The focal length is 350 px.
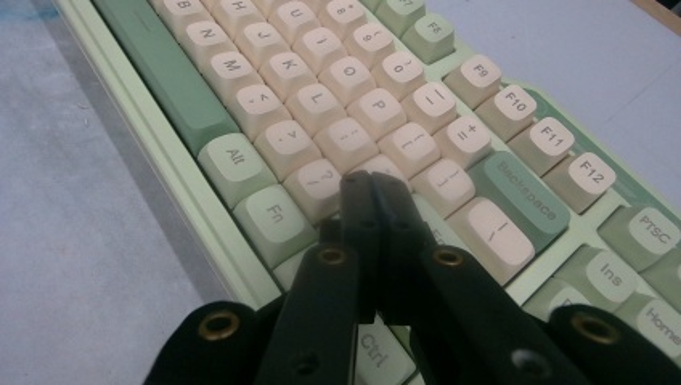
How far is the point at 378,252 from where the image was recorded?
79 millimetres

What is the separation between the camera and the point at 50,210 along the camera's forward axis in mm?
119

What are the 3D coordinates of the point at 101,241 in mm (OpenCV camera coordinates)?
(-81, 16, 118)

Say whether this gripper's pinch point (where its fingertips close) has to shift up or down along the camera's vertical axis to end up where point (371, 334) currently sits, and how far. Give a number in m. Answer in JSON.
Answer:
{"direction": "down", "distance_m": 0.024}

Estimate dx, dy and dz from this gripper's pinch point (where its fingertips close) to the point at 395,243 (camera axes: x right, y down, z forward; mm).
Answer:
(3, 3, -36)

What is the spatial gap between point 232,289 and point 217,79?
0.07 m

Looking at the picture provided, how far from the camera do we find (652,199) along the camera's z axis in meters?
0.14

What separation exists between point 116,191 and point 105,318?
0.147 feet

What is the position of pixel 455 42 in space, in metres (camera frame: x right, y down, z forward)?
(0.054, -0.070, 0.160)

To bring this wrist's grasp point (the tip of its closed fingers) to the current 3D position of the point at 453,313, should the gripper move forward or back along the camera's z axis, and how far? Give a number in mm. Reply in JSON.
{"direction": "back", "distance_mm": 54}

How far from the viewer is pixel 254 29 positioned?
138 mm

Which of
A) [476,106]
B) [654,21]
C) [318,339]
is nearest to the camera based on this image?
[318,339]

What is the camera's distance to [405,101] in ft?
0.44

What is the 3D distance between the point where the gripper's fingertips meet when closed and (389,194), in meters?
0.02

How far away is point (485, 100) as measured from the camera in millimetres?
142

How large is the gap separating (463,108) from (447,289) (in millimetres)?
99

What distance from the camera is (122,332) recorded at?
0.11 metres

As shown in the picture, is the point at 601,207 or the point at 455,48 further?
the point at 455,48

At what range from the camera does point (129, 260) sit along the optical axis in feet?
0.38

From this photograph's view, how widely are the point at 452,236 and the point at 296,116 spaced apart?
6.8cm

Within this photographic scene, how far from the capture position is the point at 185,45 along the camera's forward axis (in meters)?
0.13

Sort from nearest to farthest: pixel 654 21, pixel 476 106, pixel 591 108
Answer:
pixel 476 106 < pixel 591 108 < pixel 654 21

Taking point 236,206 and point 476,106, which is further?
point 476,106

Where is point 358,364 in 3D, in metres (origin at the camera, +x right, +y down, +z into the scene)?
(0.005, 0.044, 0.089)

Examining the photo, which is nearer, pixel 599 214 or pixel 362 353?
pixel 362 353

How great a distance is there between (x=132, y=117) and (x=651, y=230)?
18.3 centimetres

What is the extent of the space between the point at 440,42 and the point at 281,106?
76 mm
